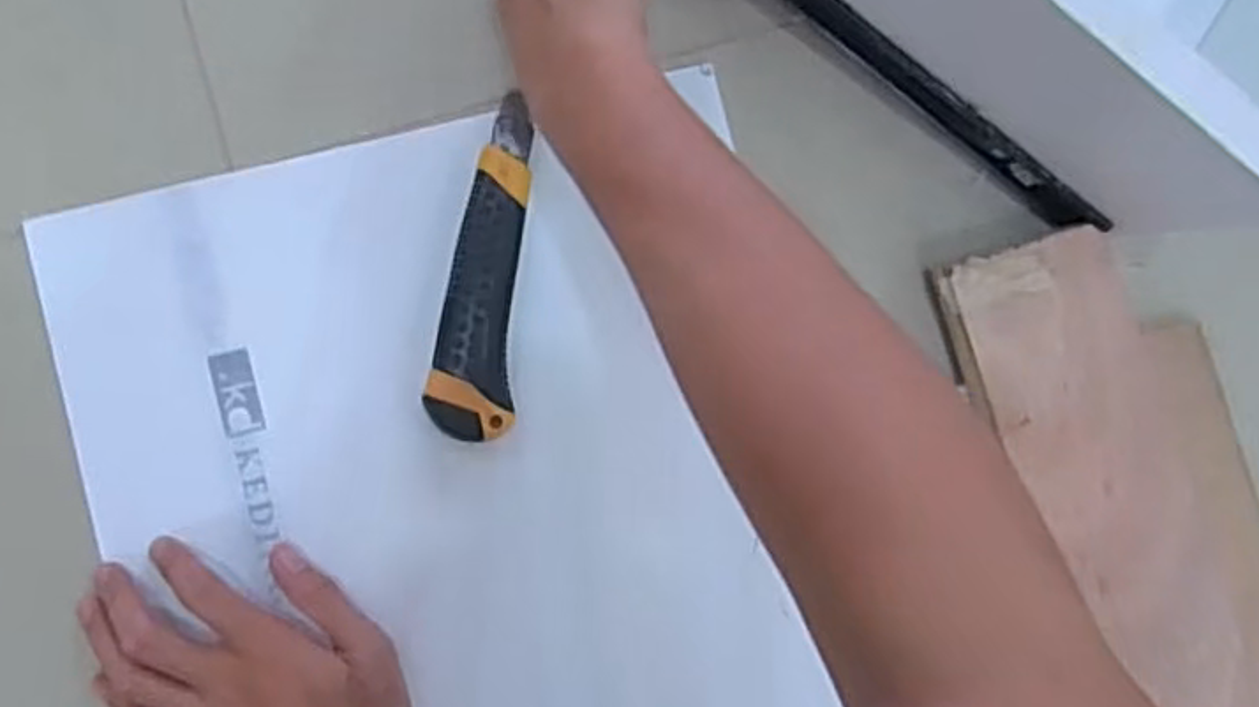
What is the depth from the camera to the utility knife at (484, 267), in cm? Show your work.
Edge pixels: (508, 94), (484, 443)
True span parallel to the image plane ≈ 16.3 cm
Span in the image = √((508 − 484)² + (443 − 94)²) = 350 px
Focal length ≈ 1030 px
Depth = focal length × true span ÷ span in the image = 1030 × 16.3 ÷ 350 = 48.0 cm
